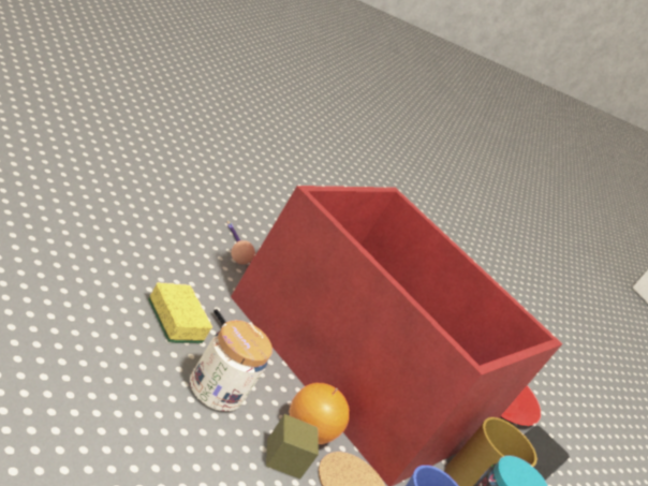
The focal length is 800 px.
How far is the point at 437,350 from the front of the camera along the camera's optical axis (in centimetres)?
103.0

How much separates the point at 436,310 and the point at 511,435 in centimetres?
23.7

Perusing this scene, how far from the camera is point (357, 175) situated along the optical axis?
196.1 centimetres

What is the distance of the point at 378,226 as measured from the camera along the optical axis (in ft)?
4.521

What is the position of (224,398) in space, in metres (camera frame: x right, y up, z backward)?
(-0.125, -0.196, -1.020)

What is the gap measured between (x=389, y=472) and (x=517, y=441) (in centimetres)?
21.3

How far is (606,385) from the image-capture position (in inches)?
67.57

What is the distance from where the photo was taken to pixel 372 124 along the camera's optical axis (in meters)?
2.353

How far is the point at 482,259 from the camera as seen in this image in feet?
6.358

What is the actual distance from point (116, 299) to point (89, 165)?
0.341 m

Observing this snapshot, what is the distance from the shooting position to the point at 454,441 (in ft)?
3.801

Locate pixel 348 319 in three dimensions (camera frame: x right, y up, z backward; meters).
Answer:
(0.033, -0.106, -1.116)

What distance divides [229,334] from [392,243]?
1.438 feet

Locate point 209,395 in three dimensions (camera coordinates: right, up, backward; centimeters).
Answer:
(-14.4, -19.2, -101.9)

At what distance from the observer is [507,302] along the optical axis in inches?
48.60

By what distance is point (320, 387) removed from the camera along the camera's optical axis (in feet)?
3.490

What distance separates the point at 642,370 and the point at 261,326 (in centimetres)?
109.1
